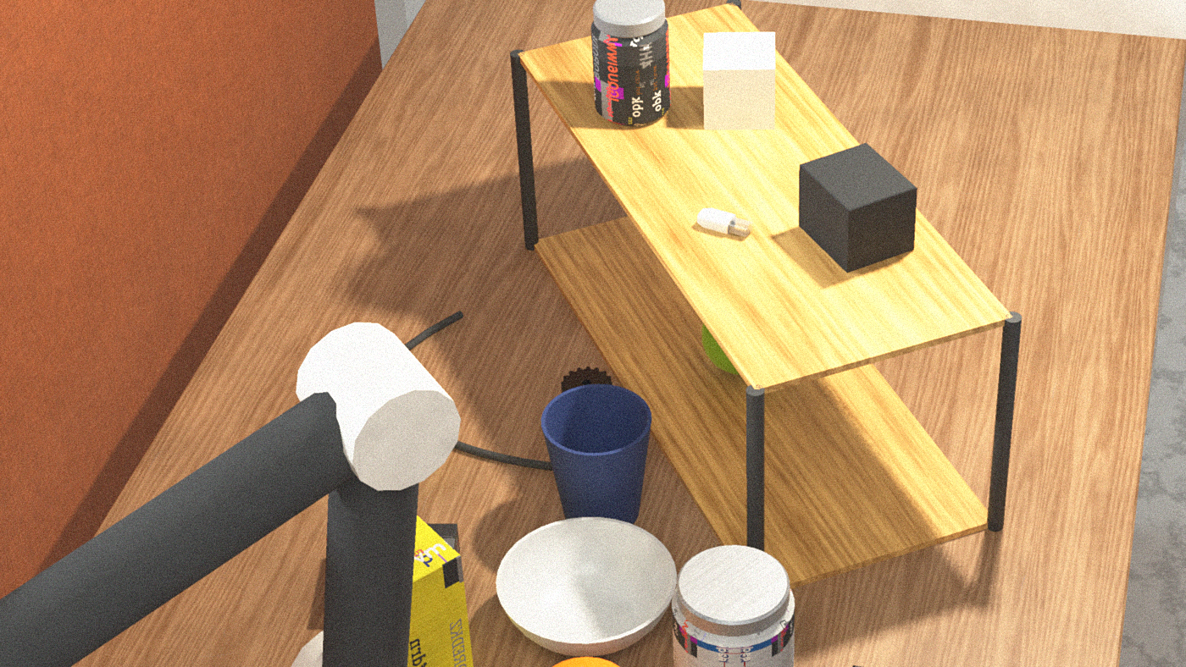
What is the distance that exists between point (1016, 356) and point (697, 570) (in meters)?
0.289

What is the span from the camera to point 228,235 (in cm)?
225.5

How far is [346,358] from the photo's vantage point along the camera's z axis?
4.567ft

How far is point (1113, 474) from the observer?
1.824 meters

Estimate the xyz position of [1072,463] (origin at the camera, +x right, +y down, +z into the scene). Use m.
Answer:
(0.384, 0.104, 1.837)

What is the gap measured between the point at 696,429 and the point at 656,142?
0.237 metres

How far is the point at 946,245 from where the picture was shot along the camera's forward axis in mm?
1729

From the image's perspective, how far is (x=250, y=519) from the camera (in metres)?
1.361

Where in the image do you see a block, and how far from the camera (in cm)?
[739,80], 183.9 cm

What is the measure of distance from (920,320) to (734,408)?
0.279 meters

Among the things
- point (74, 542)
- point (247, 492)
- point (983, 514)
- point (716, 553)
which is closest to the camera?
point (247, 492)

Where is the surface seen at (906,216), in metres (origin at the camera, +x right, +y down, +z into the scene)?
(0.233, -0.087, 1.702)

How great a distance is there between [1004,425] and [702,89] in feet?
1.326

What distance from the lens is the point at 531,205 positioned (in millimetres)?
2069

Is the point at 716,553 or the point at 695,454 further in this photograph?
the point at 695,454

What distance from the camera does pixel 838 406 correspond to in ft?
6.220

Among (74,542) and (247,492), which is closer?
(247,492)

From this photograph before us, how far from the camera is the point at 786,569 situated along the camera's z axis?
174.7 cm
